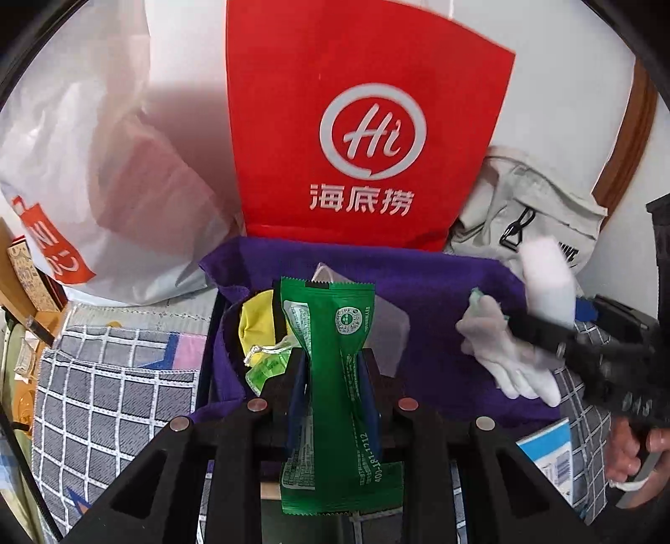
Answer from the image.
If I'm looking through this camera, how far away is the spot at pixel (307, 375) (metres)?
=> I'd say 0.114 metres.
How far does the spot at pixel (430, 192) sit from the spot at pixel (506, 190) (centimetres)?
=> ~11.4 centimetres
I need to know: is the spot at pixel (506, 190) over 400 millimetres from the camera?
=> Nope.
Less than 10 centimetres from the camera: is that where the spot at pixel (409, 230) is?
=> Nope.
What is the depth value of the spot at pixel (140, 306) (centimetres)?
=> That's 22.4 centimetres.
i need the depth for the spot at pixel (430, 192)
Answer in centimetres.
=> Depth: 21.7 centimetres.
